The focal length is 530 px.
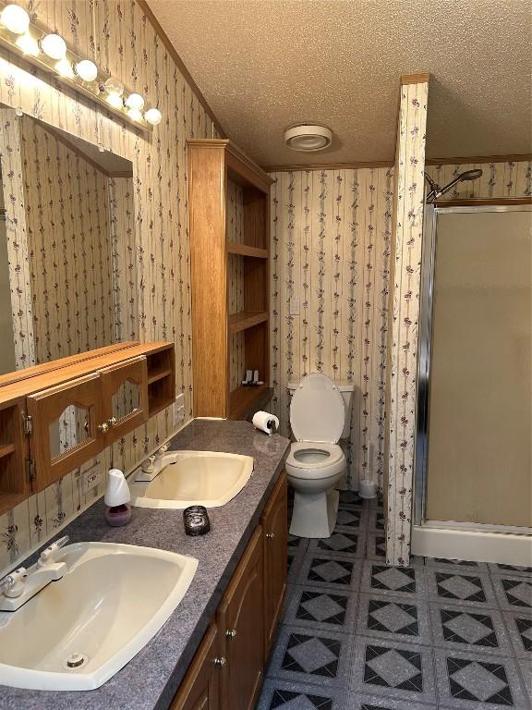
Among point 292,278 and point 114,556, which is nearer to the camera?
point 114,556

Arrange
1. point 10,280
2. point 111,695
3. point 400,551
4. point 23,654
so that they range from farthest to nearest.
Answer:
point 400,551, point 10,280, point 23,654, point 111,695

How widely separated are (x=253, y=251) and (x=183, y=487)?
5.35 ft

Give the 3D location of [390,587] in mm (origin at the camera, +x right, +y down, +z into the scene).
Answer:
(625, 1168, 2684)

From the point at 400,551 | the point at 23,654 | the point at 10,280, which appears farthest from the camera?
the point at 400,551

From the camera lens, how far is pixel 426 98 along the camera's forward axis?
2.50 meters

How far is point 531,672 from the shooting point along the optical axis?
2.10 metres

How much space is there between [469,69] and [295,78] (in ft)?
2.61

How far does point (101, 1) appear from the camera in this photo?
5.86 ft

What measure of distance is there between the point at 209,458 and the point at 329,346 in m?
1.87

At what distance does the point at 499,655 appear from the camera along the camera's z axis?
2.21 metres

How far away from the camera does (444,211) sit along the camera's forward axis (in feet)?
9.28

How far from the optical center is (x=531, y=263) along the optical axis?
281 centimetres

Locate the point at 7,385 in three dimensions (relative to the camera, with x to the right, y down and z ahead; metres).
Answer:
(-0.63, 0.07, 1.30)

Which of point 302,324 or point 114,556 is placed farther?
point 302,324

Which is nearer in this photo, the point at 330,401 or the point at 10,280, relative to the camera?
the point at 10,280

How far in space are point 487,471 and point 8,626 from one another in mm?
2569

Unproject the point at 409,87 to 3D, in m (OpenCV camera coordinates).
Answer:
(0.67, -1.25, 2.50)

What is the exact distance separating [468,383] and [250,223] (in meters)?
1.79

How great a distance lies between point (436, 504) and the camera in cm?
301

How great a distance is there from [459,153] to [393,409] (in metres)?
1.76

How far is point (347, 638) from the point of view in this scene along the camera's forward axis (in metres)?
2.31

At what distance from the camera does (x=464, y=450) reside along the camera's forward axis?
2.99m
